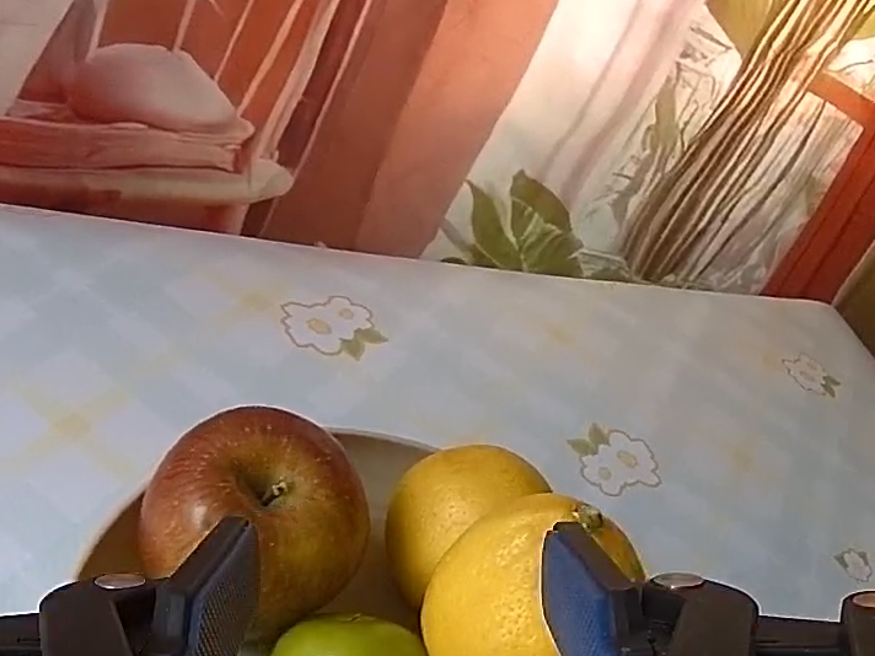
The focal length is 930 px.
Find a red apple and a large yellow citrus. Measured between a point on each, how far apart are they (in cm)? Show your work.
Red apple: pixel (261, 464), depth ≈ 23.9 cm
Large yellow citrus: pixel (451, 487), depth ≈ 27.1 cm
Gap across the image ≈ 5.3 cm
Depth gap = 27.1 − 23.9 = 3.2 cm
Straight-line distance = √(gap across the image² + depth gap²) = √(5.3² + 3.2²) = 6.2 cm
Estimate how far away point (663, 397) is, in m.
0.439
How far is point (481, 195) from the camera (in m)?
0.580
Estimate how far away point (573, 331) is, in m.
0.452
